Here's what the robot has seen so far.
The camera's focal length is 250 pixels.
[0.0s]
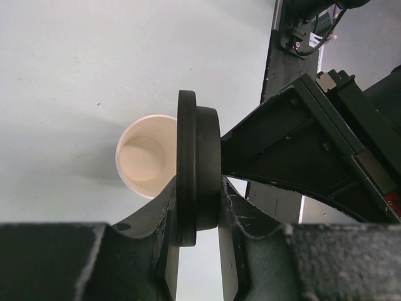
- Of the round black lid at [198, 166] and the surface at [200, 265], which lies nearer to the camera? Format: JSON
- {"value": "round black lid at [198, 166]"}
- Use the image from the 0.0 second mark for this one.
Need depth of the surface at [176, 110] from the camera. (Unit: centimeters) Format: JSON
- {"value_cm": 35.8}
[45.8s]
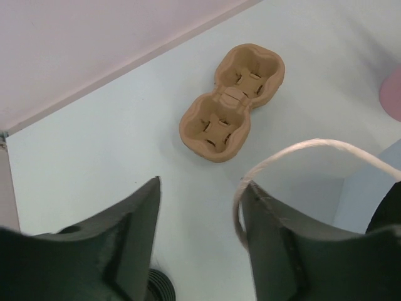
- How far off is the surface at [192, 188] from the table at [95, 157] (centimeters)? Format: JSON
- {"value_cm": 21.4}
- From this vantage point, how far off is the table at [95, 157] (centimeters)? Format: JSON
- {"value_cm": 49.0}
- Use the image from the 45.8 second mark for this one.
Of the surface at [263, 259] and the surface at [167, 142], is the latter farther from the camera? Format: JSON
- {"value": true}
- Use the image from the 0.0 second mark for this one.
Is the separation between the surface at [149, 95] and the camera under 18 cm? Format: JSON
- {"value": false}
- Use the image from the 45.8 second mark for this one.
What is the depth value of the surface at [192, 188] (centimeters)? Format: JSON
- {"value_cm": 43.3}
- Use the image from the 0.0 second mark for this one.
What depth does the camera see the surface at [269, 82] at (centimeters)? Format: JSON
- {"value_cm": 43.5}
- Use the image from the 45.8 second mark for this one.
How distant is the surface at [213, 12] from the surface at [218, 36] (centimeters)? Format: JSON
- {"value_cm": 6.0}
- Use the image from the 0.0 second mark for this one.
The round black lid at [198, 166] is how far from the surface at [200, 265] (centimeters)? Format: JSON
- {"value_cm": 30.2}
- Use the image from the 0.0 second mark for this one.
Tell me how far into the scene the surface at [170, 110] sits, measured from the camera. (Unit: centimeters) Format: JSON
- {"value_cm": 35.4}
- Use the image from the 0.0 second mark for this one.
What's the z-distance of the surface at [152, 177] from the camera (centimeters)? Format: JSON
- {"value_cm": 33.4}
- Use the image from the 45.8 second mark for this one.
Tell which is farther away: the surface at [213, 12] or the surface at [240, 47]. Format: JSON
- {"value": "surface at [213, 12]"}
